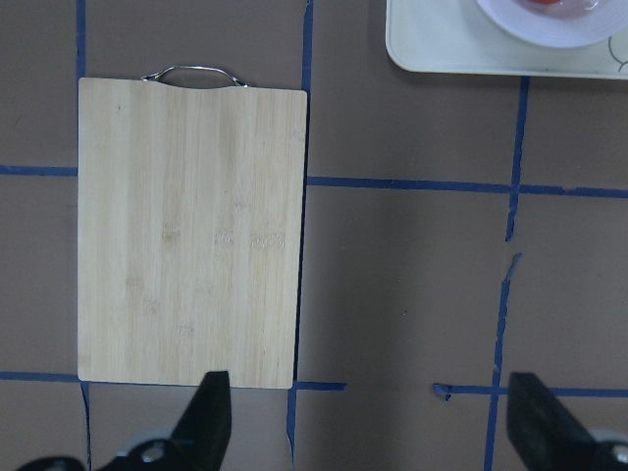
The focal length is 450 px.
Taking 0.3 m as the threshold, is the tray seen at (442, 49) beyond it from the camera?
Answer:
Yes
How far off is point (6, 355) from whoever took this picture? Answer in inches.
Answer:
20.4
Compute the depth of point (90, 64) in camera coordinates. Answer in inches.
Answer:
19.1
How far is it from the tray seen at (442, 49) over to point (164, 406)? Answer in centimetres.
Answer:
50.7
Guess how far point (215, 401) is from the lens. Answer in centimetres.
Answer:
12.9
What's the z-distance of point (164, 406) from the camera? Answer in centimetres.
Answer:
52.9
